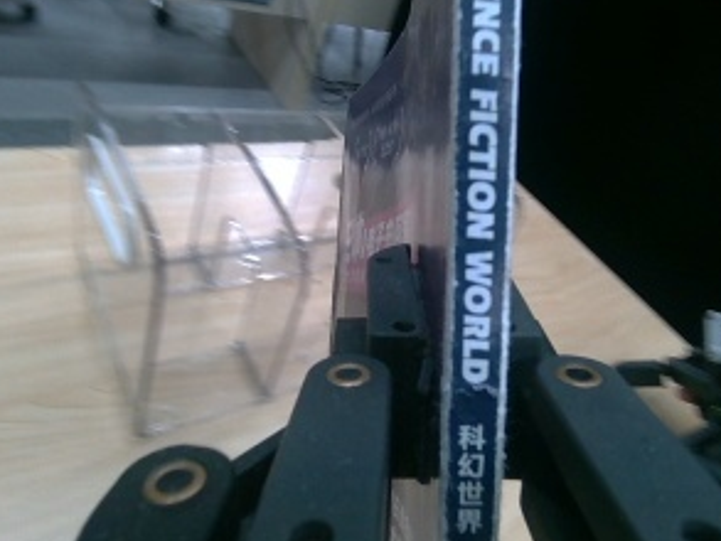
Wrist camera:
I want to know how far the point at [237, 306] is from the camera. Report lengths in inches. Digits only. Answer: 15.5
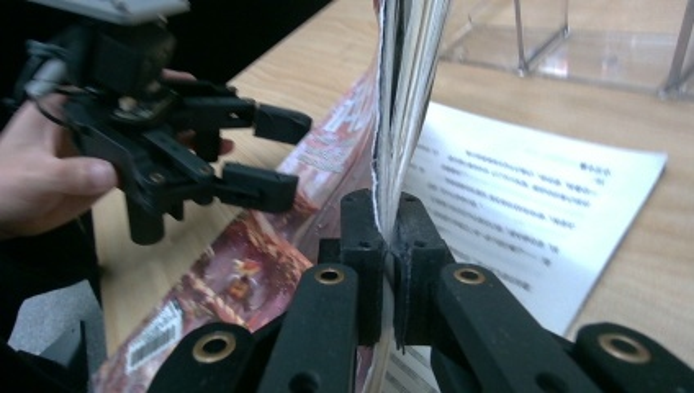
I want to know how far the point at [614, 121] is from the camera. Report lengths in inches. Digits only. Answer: 7.0
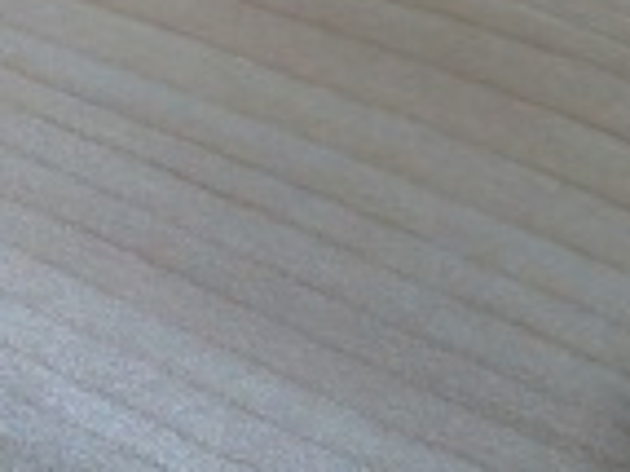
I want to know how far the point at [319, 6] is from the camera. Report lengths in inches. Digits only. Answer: 5.1
